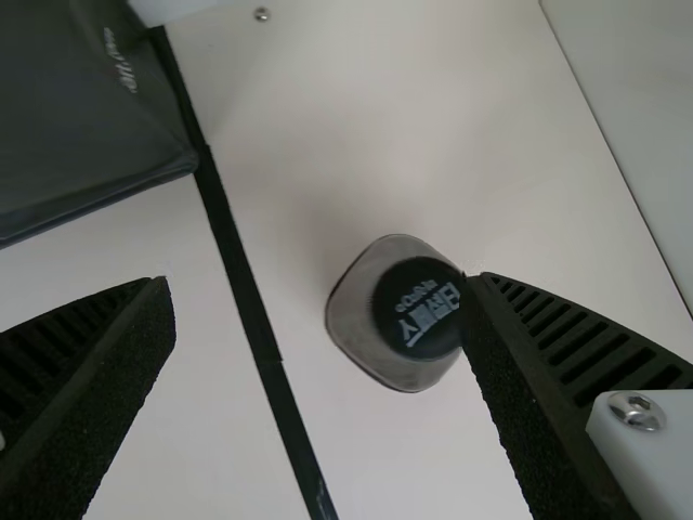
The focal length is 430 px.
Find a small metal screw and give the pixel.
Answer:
[260, 14]

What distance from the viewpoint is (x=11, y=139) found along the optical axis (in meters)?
0.218

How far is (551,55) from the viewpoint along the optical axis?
35.1cm

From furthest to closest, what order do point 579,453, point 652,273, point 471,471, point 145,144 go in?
point 652,273
point 471,471
point 145,144
point 579,453

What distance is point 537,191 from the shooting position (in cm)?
33.3

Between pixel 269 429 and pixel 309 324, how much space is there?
80 millimetres

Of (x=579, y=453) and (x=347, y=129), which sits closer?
(x=579, y=453)

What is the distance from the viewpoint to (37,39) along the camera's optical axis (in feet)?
0.569

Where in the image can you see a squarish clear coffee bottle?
[352, 309]

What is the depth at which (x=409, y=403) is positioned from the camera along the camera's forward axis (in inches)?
12.12

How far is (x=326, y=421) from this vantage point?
305mm

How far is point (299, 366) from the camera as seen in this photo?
0.311 metres

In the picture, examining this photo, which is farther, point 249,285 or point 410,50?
point 410,50

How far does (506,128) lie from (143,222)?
29.6 centimetres

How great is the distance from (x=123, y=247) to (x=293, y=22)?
0.753 ft

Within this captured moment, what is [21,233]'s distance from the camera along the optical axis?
0.313 meters

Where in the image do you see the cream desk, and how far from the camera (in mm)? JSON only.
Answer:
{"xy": [433, 129], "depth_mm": 340}

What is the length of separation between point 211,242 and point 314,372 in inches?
4.92

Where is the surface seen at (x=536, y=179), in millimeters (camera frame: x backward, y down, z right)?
(-335, -64, 150)

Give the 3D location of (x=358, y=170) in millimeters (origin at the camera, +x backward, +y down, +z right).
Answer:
(-334, -70, 9)

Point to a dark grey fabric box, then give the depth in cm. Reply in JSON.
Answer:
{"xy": [87, 129], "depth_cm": 23.9}
